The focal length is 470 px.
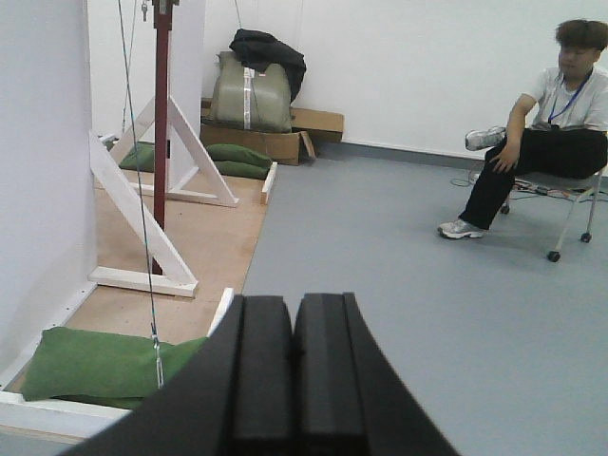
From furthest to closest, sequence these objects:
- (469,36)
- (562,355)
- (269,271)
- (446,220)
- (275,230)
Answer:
1. (469,36)
2. (446,220)
3. (275,230)
4. (269,271)
5. (562,355)

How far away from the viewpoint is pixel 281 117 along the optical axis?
3510 millimetres

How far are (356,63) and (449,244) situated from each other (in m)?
1.934

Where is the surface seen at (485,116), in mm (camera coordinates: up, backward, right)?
(768, -3946, 1606)

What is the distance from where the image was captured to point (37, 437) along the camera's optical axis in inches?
44.28

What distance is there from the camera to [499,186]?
253.5 cm

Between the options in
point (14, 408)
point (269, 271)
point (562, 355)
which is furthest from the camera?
point (269, 271)

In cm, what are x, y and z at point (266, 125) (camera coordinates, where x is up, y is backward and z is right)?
(61.4, -349.7, -20.3)

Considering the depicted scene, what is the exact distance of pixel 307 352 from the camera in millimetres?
97

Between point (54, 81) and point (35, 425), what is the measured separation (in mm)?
898

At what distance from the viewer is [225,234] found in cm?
231.3

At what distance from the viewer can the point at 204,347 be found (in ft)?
0.331

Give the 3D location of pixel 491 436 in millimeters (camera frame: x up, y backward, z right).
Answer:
(-640, -1326, 554)

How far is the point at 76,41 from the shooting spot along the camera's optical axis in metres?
1.420

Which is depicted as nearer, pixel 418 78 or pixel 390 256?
pixel 390 256

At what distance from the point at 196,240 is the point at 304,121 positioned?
1.886m

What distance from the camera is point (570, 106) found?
98.35 inches

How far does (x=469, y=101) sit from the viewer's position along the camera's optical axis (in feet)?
12.824

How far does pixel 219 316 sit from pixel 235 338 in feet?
4.902

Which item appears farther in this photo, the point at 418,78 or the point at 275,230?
the point at 418,78

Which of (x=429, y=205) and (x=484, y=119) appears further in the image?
(x=484, y=119)

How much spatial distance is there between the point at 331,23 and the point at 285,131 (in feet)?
3.266

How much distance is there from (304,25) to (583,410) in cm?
324.2
